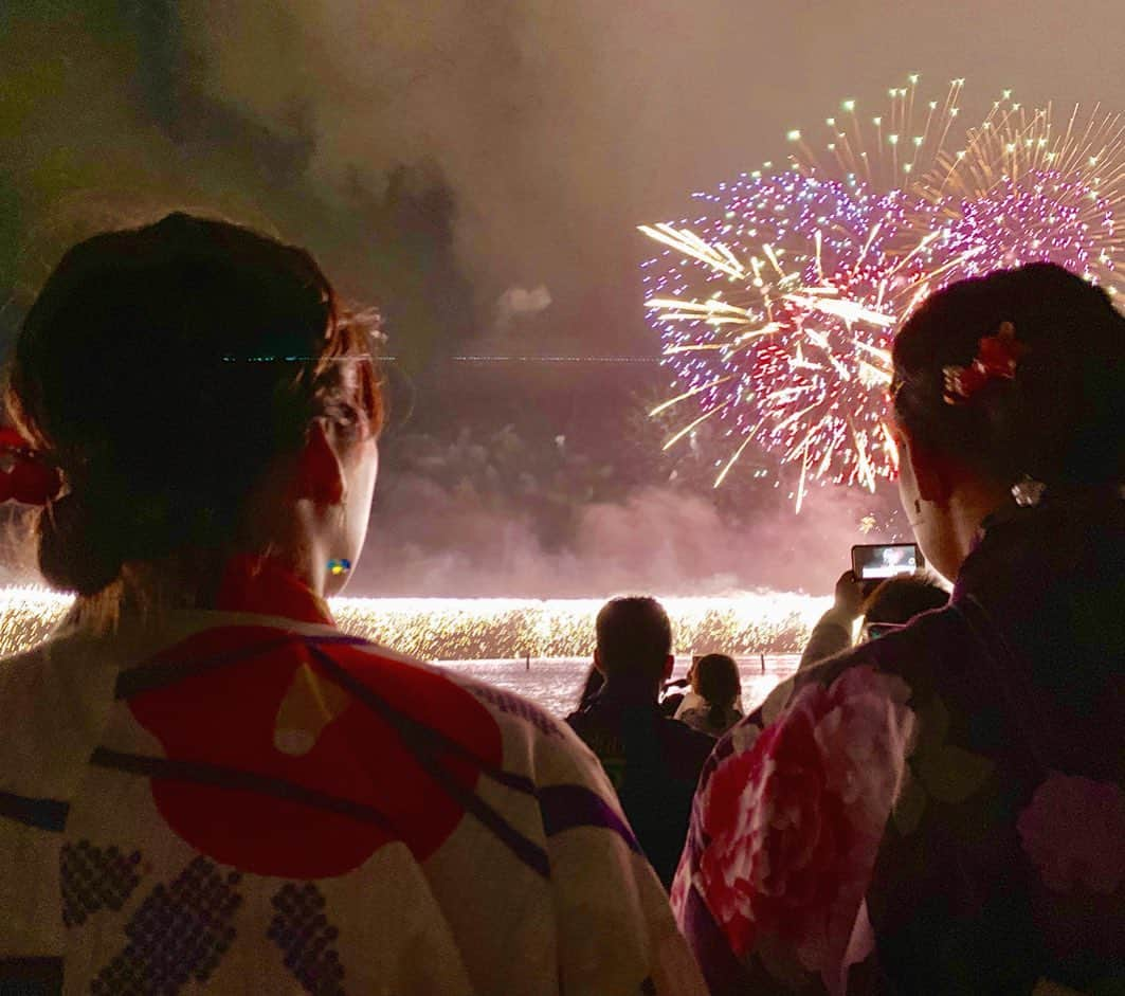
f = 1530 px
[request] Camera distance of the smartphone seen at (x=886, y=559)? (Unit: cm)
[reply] The camera is 317.6 centimeters from the smartphone seen at (x=886, y=559).
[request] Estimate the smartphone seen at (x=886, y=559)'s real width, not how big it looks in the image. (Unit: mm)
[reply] I'd say 68 millimeters.
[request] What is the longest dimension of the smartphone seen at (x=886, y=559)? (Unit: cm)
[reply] My estimate is 14.5 centimeters.
